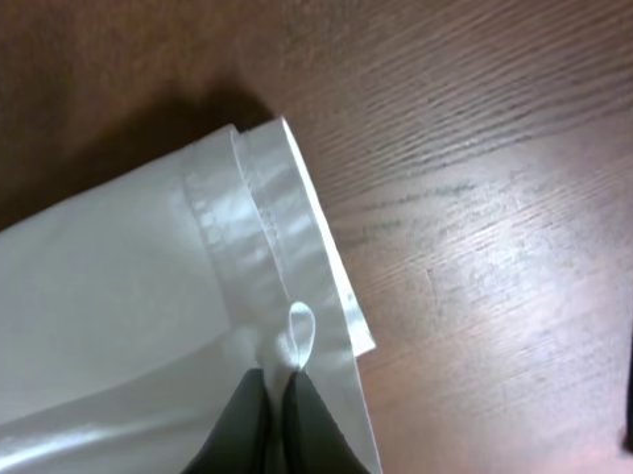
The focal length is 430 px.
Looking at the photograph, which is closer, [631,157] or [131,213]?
[131,213]

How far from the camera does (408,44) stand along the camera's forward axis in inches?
6.28

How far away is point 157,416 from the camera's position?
20.3cm

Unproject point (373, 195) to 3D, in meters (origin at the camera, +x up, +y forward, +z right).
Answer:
(0.018, 0.184, 0.024)

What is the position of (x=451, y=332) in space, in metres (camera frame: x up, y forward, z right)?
(-0.049, 0.227, 0.068)

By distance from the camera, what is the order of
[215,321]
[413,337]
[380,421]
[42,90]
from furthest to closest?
[380,421], [413,337], [215,321], [42,90]

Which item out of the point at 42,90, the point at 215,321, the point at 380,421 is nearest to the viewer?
the point at 42,90

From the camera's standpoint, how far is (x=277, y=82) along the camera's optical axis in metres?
0.16

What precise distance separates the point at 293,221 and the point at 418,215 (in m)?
0.06

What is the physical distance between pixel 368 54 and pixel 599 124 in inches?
4.14

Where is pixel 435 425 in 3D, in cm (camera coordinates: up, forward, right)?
(-11.1, 25.8, 6.9)

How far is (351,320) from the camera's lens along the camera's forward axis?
0.686ft

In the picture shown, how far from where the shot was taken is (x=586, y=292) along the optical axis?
23.1 cm

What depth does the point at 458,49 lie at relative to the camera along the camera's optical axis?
0.16 m

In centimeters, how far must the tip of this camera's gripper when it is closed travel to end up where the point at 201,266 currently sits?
9.3

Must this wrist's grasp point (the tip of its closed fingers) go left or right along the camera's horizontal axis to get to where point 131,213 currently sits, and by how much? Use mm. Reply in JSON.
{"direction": "left", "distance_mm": 64}

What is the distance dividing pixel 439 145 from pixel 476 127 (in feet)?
0.05

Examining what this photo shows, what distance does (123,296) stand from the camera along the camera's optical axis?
17.7cm

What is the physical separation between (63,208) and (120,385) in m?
0.09

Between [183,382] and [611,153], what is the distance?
0.711 feet

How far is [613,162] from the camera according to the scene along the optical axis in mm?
199

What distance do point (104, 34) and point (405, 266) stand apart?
15.4 cm

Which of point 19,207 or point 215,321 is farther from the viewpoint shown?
point 215,321

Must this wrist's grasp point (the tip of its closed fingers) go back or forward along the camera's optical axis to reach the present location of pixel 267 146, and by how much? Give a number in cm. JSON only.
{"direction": "forward", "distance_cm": 6.7}

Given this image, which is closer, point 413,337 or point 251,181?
point 251,181

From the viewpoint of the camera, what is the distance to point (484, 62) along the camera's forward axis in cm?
16.8

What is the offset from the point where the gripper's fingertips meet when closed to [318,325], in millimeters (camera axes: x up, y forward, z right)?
(-5, 99, 10)
